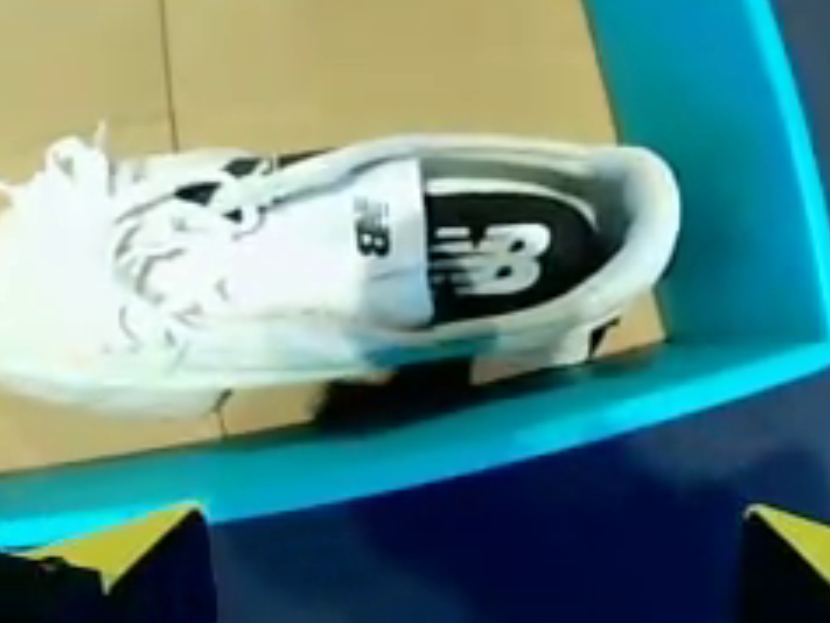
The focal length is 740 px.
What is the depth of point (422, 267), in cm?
22.1
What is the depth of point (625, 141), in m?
0.346
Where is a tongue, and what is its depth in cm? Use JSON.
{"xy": [337, 250], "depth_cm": 22.7}
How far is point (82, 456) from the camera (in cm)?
29.4
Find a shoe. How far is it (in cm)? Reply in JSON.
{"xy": [159, 285], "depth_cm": 23.3}
